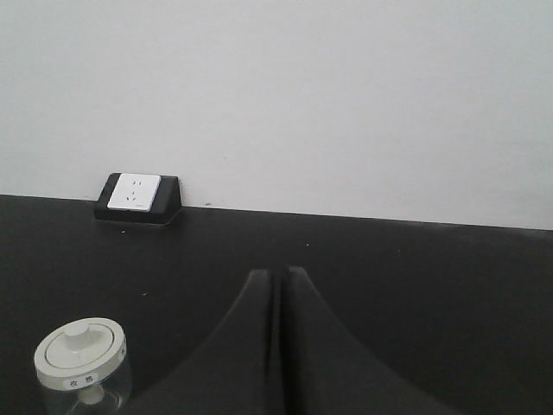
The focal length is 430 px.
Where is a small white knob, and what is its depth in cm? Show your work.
Pixel: (78, 332)
Opposite edges: (73, 323), (82, 348)
Apparent size = √((82 − 73)² + (348 − 323)²) = 27 px
Physical size ≈ 2.6 cm
Distance from the camera = focal length × physical size / apparent size = 430 × 2.6 / 27 = 41.4 cm
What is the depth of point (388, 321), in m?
0.58
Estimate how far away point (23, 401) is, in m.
0.46
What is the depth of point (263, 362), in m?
0.07
